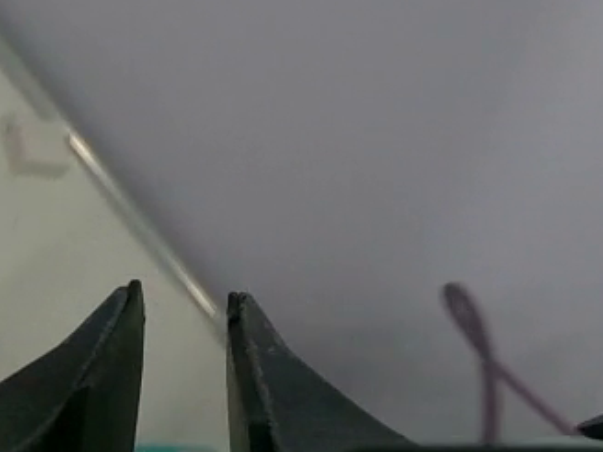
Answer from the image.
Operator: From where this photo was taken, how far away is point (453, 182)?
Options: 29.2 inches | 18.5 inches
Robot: 29.2 inches
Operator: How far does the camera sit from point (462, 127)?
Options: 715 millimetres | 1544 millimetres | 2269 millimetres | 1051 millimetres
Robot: 715 millimetres
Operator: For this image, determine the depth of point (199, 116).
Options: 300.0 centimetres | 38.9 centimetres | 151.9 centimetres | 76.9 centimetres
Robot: 76.9 centimetres
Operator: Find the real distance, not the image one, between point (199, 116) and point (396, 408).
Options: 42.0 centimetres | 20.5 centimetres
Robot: 42.0 centimetres
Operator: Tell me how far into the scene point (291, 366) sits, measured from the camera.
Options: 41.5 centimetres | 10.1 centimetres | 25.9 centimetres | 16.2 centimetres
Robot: 10.1 centimetres
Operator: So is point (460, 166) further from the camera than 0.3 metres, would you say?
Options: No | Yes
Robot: Yes
